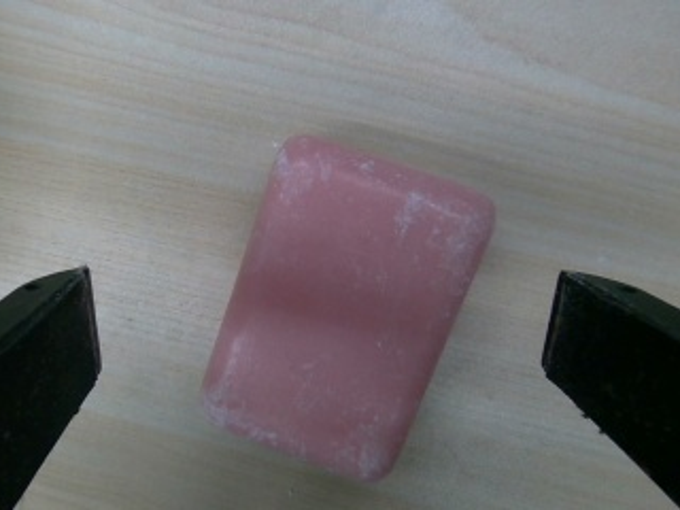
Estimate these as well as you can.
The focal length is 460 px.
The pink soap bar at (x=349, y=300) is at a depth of 10.9cm.
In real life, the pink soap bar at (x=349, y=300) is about 7.5cm long.
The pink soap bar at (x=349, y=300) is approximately 5.2cm in width.
